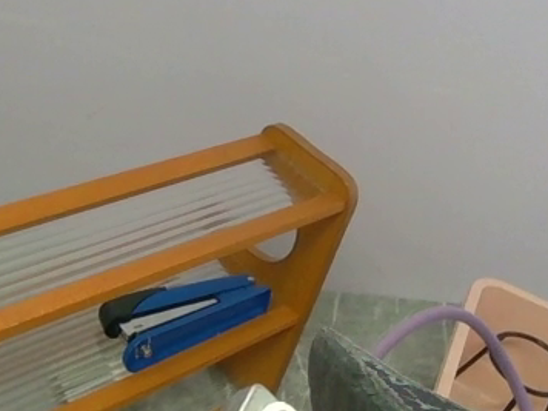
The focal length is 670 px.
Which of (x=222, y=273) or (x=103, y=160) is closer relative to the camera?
(x=222, y=273)

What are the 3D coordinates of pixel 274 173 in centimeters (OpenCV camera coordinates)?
(-0.2, -2.7, 59.1)

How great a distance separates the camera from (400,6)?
0.686 metres

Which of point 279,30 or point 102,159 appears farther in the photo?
point 102,159

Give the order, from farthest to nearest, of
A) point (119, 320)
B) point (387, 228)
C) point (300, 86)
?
point (387, 228)
point (300, 86)
point (119, 320)

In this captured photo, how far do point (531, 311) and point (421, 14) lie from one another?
13.09 inches

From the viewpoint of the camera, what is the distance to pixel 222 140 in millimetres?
747

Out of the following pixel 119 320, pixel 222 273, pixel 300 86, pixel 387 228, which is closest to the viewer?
pixel 119 320

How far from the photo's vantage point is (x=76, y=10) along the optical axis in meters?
0.637

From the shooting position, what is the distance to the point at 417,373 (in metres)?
0.823

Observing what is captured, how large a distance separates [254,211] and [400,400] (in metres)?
0.473

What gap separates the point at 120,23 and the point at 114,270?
0.321m

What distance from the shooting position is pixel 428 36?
0.707 metres

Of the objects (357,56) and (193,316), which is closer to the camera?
(193,316)

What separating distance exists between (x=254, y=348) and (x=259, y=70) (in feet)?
0.941

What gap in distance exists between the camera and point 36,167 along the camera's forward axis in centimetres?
73.5

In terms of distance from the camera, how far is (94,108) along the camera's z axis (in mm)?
701

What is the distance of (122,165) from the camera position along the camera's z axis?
2.454 feet

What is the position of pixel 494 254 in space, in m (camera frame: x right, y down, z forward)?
(0.280, 0.066, 0.904)

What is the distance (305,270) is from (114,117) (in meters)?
0.277

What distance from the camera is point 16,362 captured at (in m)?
0.501

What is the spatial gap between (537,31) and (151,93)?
1.291 ft

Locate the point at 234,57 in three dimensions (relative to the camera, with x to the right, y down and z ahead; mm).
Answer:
(-43, -150, 692)
